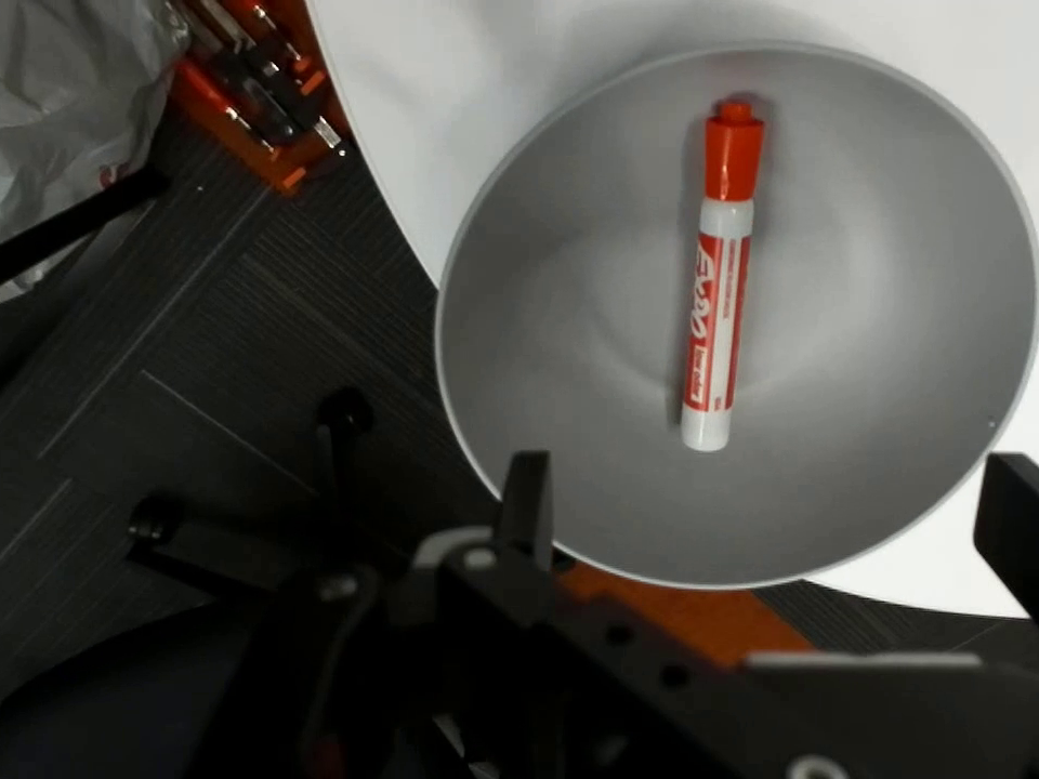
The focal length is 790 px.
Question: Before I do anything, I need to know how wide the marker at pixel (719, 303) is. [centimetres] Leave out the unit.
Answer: 1.7

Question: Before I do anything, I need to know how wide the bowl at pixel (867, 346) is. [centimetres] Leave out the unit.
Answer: 16.8

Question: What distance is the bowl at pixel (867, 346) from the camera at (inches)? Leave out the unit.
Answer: 11.3

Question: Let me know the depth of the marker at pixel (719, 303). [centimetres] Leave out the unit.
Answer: 26.6

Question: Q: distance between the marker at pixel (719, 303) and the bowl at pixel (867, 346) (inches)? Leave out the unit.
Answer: 2.4

